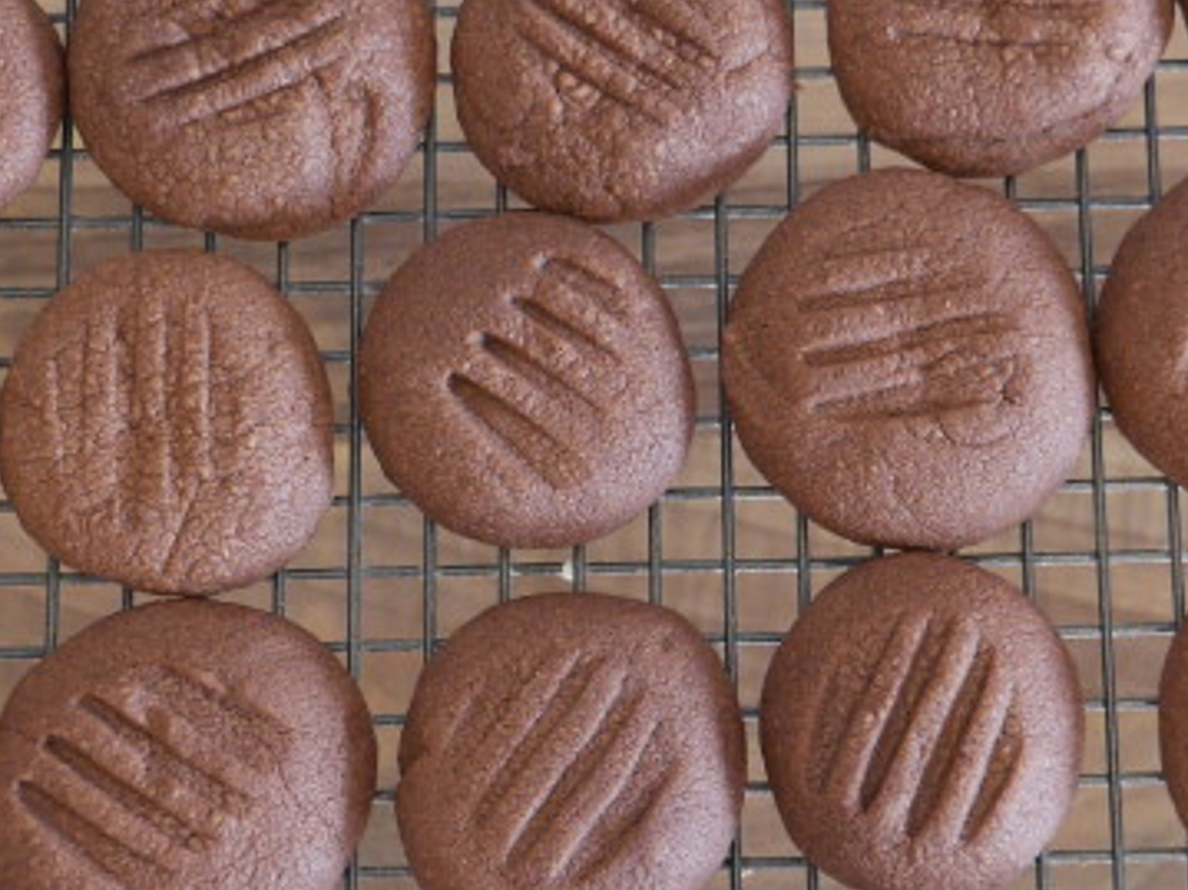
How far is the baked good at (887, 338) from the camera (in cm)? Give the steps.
Endpoints: (908, 168), (908, 551)
Physical size ≈ 5.2 cm
Size in the image = 551 - 168 = 383 px
Focal length ≈ 2930 px
Depth = focal length × physical size / size in the image = 2930 × 5.2 / 383 = 39.8 cm
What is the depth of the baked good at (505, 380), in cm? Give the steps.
Endpoints: (358, 384), (694, 387)
Physical size ≈ 4.5 cm
Size in the image = √((694 - 358)² + (387 - 384)²) = 336 px
Depth = focal length × physical size / size in the image = 2930 × 4.5 / 336 = 39.2 cm
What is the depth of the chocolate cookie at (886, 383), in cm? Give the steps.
Endpoints: (907, 168), (907, 551)
Physical size ≈ 5.2 cm
Size in the image = 551 - 168 = 383 px
Depth = focal length × physical size / size in the image = 2930 × 5.2 / 383 = 39.8 cm
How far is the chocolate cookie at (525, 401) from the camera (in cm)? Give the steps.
Endpoints: (358, 384), (694, 387)
Physical size ≈ 4.5 cm
Size in the image = √((694 - 358)² + (387 - 384)²) = 336 px
Depth = focal length × physical size / size in the image = 2930 × 4.5 / 336 = 39.2 cm
